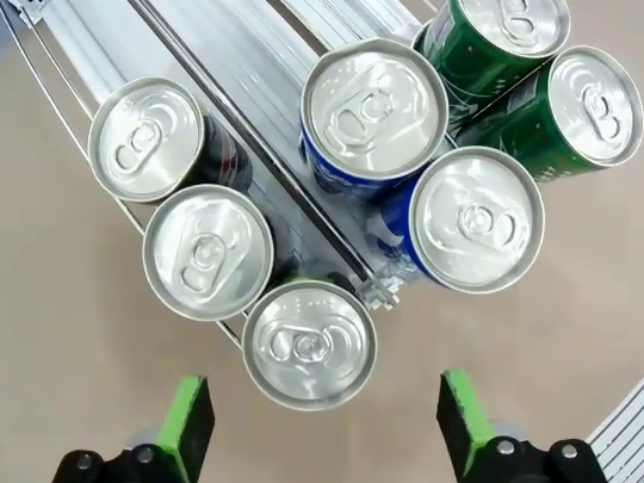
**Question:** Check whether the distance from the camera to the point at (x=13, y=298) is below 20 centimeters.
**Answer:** No.

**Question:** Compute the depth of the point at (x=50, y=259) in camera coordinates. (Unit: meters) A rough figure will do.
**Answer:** Roughly 0.28 meters.

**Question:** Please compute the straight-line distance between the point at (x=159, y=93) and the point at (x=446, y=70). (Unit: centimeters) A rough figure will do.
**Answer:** The distance is about 13 centimeters.

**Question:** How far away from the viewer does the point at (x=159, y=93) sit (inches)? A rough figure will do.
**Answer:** Looks like 6 inches.

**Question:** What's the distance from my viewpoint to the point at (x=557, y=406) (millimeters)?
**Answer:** Somewhere near 290 millimeters.

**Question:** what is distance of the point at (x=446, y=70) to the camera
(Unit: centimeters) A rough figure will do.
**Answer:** The depth is 18 centimeters.

